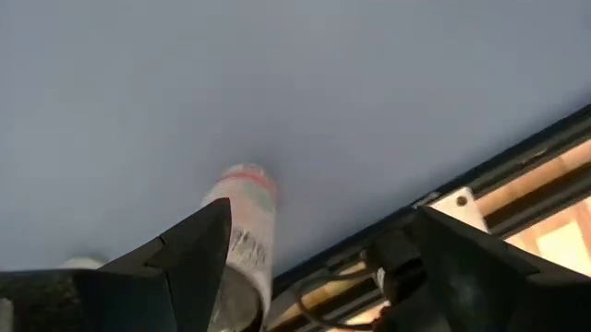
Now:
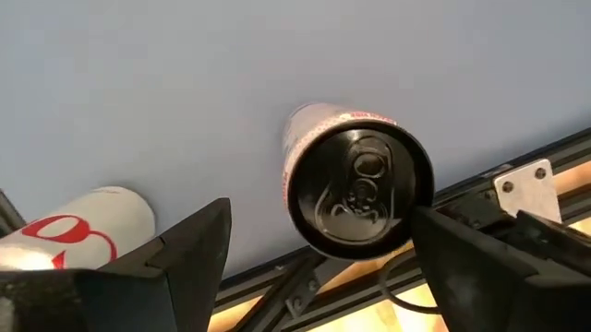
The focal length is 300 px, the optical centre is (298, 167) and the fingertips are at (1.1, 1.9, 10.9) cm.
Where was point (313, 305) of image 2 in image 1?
out of view
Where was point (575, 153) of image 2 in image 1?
[486, 181]
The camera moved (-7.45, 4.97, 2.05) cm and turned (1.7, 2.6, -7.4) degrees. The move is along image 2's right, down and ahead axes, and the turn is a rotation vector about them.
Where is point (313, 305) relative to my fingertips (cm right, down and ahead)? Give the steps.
Match in image 1: out of view, so can't triangulate
Estimated depth ≈ 25.9 cm
Right of the camera = (x - centre x) * depth / focal length = (313 - 298) * 25.9 / 300 = 1.3 cm
Down from the camera = (y - centre y) * depth / focal length = (305 - 167) * 25.9 / 300 = 11.9 cm
Offset = (right, down, depth) - fingertips = (1.3, 11.9, 25.9) - (1.1, 1.9, 10.9) = (0.2, 10.0, 15.0) cm
Between the fingers? no
